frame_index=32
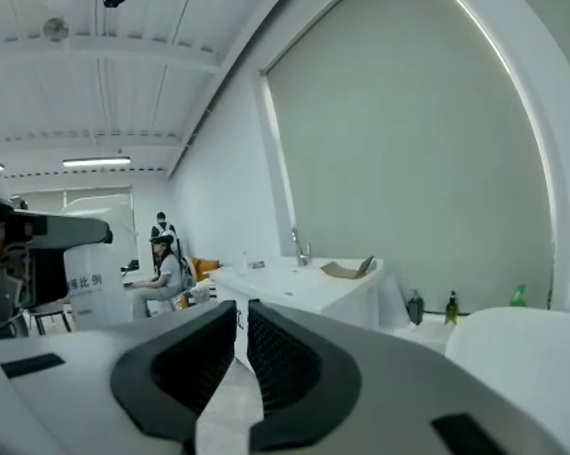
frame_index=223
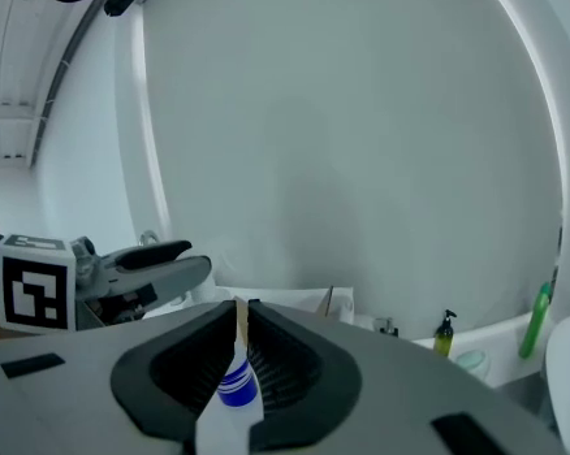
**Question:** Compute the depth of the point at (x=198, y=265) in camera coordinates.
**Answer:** Approx. 0.18 meters

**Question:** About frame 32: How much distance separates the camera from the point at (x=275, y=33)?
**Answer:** Approx. 1.19 meters

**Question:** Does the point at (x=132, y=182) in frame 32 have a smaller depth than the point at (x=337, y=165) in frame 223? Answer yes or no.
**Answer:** No

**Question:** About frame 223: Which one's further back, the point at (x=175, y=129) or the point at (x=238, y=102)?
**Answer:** The point at (x=175, y=129)

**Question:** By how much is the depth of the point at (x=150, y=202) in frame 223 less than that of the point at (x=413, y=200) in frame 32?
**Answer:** 0.23 meters

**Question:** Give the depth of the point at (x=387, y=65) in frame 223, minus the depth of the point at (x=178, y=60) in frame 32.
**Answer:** -0.81 meters

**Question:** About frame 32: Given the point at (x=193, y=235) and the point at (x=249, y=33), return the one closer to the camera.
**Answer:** The point at (x=249, y=33)

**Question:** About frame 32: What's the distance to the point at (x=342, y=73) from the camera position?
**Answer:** Approx. 1.09 meters

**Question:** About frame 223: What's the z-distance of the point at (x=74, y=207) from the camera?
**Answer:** Approx. 0.92 meters

